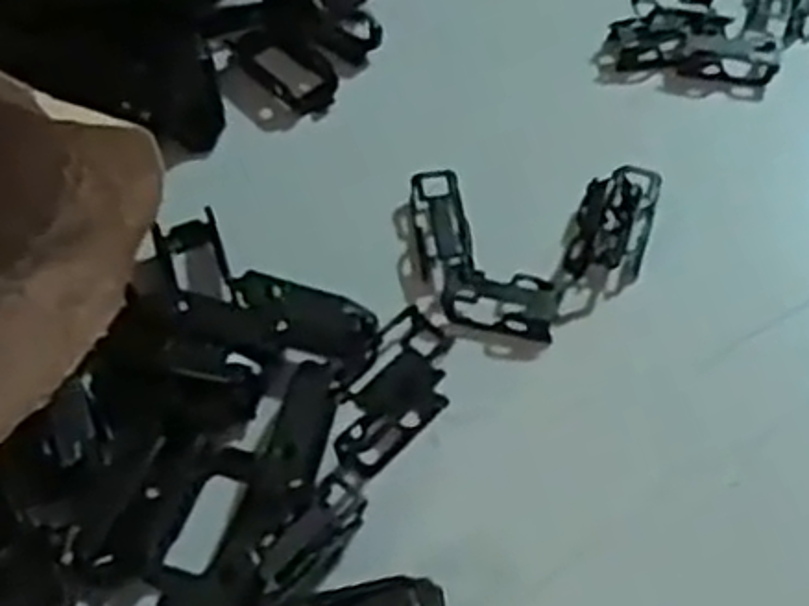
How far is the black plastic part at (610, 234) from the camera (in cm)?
41.3
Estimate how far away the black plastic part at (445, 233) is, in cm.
41.2
